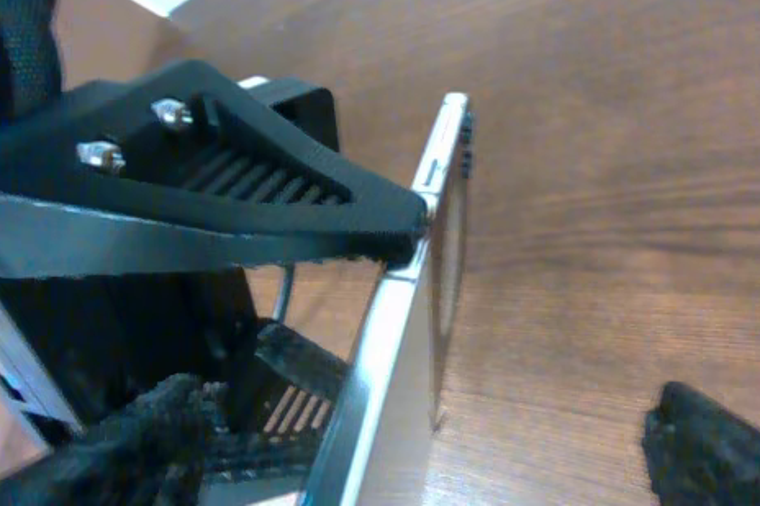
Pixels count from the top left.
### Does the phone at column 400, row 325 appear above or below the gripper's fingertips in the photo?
above

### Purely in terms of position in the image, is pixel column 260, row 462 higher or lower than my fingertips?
lower

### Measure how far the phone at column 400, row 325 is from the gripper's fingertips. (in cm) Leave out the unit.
1.6

